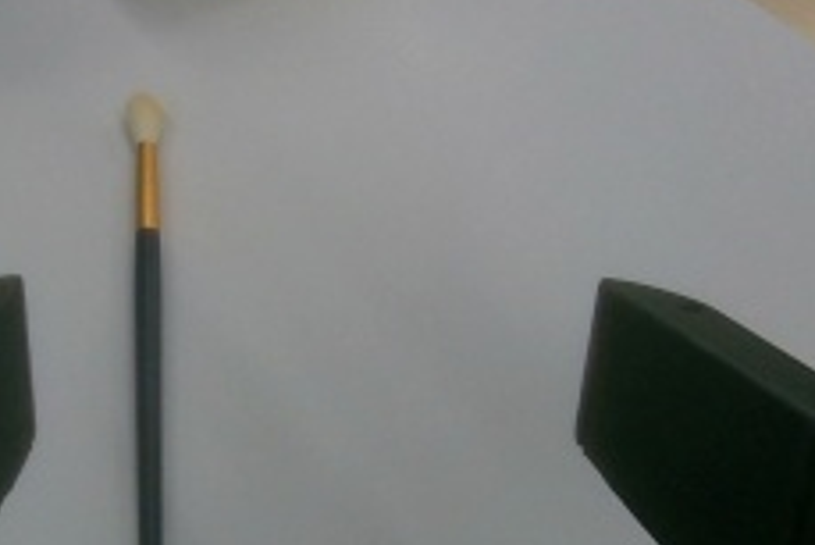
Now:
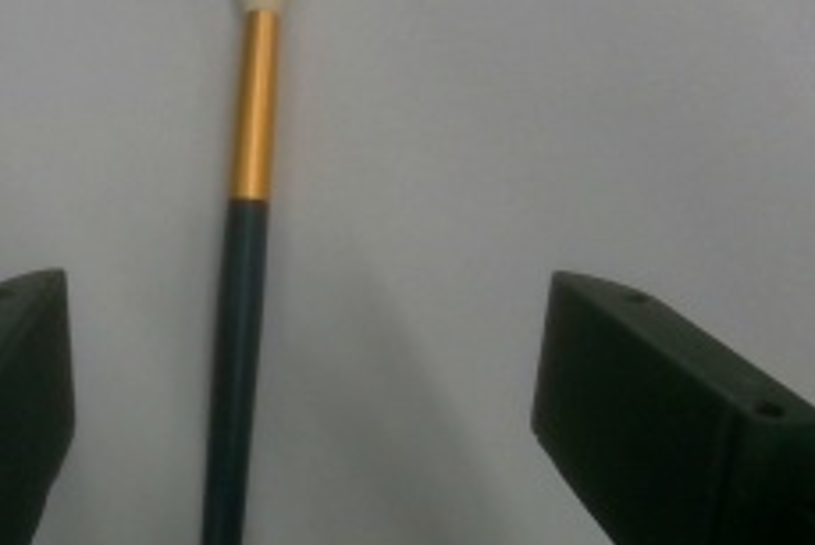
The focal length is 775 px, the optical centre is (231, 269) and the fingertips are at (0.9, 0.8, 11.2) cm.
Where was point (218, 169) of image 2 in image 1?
[127, 222]
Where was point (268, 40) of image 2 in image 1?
[152, 157]
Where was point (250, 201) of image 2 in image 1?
[151, 231]
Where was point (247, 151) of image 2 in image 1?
[144, 207]
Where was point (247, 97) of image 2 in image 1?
[142, 181]
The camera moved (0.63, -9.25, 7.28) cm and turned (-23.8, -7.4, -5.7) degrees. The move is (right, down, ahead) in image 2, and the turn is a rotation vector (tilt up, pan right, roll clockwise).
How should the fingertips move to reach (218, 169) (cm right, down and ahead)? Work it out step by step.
Same point in image 1: (127, 222)
Lens distortion: small
With the camera's turn undone = (127, 222) rotated by (23.8, 7.4, 5.7) degrees = (246, -135)
Parallax in y = -135 - 169 = -304 px
Pixels from centre = -135 - 269 = -404 px
Depth = (focal length * move down - pixels from centre * move ahead) / parallax = (775 * (-9.25) - (-404) * 7.28) / (-304) = (-7168.75 - (-2941.12)) / (-304) = -4227.63 / (-304) = 13.9 cm
Right of the camera = (x - centre x) * depth / focal length = (218 - 231) * 13.9 / 775 = -0.2 cm
Down from the camera = (y - centre y) * depth / focal length = (169 - 269) * 13.9 / 775 = -1.8 cm
From the fingertips = (right, down, depth) - fingertips = (-0.2, -1.8, 13.9) - (0.9, 0.8, 11.2) = (-1.1, -2.6, 2.7) cm
Between the fingers? no
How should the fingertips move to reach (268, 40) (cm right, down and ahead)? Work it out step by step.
Same point in image 1: (152, 157)
Lens distortion: small
With the camera's turn undone = (152, 157) rotated by (23.8, 7.4, 5.7) degrees = (280, -218)
Parallax in y = -218 - 40 = -258 px
Pixels from centre = -218 - 269 = -487 px
Depth = (focal length * move down - pixels from centre * move ahead) / parallax = (775 * (-9.25) - (-487) * 7.28) / (-258) = (-7168.75 - (-3545.36)) / (-258) = -3623.39 / (-258) = 14.0 cm
Right of the camera = (x - centre x) * depth / focal length = (268 - 231) * 14.0 / 775 = 0.7 cm
Down from the camera = (y - centre y) * depth / focal length = (40 - 269) * 14.0 / 775 = -4.1 cm
From the fingertips = (right, down, depth) - fingertips = (0.7, -4.1, 14.0) - (0.9, 0.8, 11.2) = (-0.2, -4.9, 2.8) cm
Between the fingers? no
